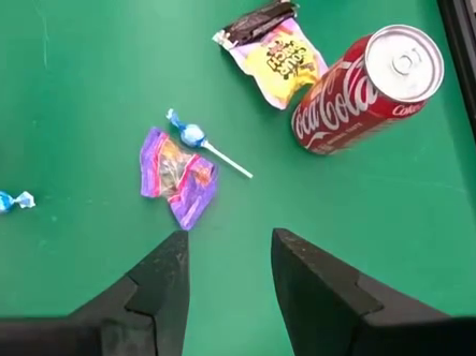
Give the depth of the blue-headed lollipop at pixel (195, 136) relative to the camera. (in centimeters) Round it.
Approximately 31cm.
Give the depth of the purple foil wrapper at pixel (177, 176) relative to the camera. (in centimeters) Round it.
Approximately 31cm.
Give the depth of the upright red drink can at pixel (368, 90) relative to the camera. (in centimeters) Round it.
Approximately 23cm.
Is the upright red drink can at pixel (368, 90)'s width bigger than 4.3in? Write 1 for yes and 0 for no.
0
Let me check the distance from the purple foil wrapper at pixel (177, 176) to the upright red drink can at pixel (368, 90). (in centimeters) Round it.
Approximately 16cm.
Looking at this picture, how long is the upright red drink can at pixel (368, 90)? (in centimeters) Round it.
Approximately 12cm.
